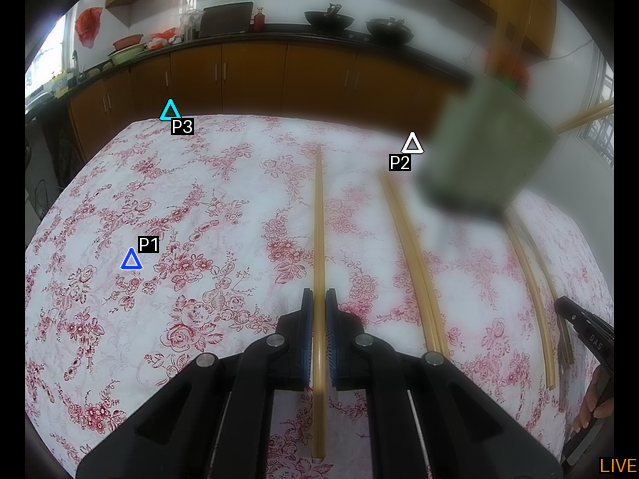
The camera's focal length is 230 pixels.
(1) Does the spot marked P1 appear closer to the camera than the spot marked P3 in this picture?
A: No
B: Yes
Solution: B
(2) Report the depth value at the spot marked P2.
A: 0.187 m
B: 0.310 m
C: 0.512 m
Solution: B
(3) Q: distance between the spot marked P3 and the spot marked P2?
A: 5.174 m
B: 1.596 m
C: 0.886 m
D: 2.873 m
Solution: B
